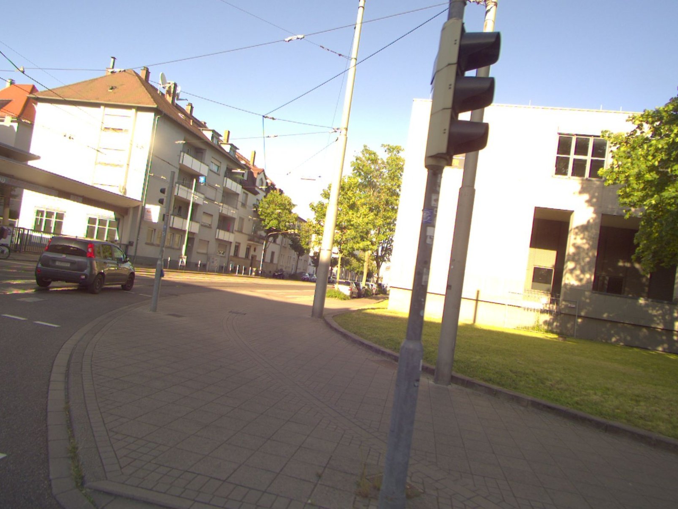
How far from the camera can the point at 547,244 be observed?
86.0ft

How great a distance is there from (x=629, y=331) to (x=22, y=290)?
25.4 meters

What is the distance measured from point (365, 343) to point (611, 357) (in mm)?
9043

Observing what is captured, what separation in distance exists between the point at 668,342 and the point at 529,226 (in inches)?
338

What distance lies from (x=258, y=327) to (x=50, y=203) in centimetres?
3429

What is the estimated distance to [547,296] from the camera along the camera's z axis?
26001mm

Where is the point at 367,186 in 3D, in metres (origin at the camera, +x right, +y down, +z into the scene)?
(3.04, -6.96, 44.85)

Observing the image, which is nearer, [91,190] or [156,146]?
[91,190]

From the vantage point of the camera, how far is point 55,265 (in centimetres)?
1103

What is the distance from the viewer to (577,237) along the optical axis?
22.0 metres

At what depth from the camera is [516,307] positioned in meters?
22.4

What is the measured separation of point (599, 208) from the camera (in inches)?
862

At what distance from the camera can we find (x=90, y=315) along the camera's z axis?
8.54 metres

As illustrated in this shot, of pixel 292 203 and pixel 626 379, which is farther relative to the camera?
pixel 292 203

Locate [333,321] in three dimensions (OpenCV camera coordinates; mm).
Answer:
(-170, 2045, 13252)

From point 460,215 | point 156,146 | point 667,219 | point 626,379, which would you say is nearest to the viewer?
point 460,215

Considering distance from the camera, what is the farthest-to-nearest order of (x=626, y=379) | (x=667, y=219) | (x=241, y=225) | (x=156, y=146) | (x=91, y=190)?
(x=241, y=225), (x=156, y=146), (x=91, y=190), (x=667, y=219), (x=626, y=379)

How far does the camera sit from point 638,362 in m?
13.0

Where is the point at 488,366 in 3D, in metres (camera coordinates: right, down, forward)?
(3.07, 2.23, 8.61)

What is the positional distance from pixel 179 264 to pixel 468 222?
34.6 m

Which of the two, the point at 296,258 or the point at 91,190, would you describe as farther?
the point at 296,258

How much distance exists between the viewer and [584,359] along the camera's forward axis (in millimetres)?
11996

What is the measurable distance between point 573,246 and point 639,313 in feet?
14.5
